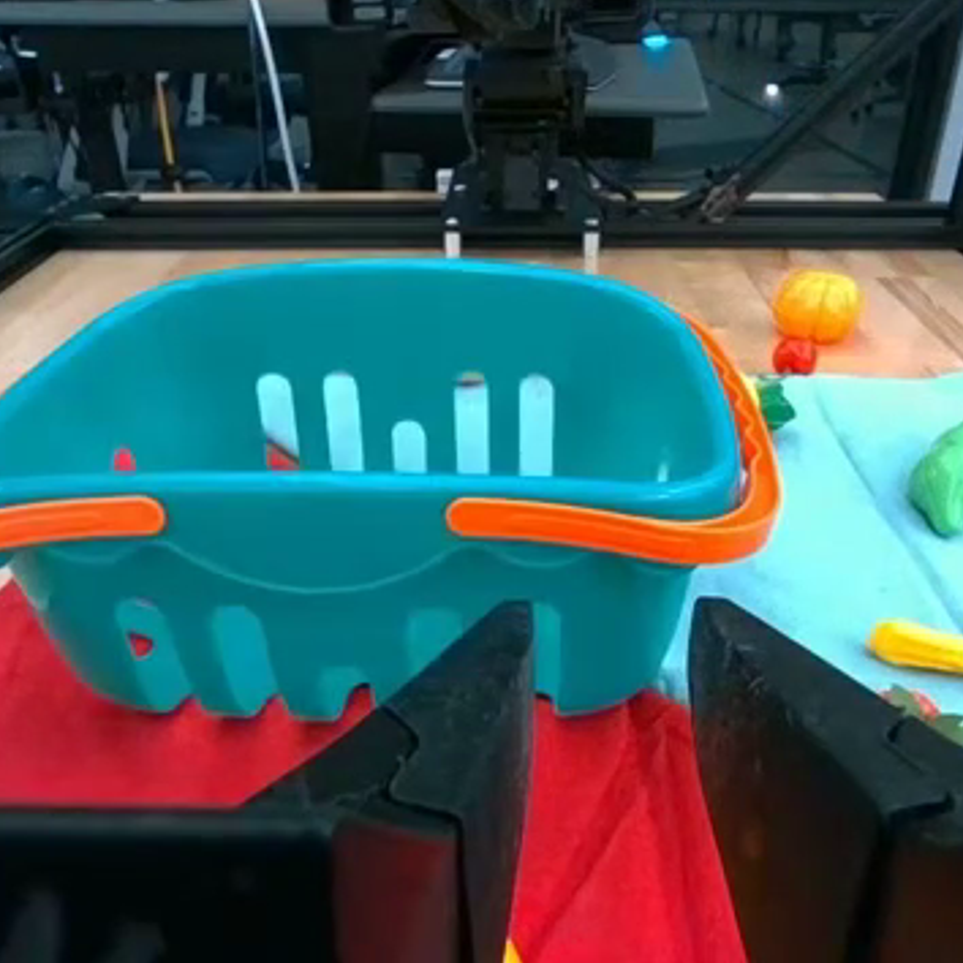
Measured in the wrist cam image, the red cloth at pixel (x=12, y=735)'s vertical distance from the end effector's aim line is 10.6cm down.
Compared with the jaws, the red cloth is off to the left.
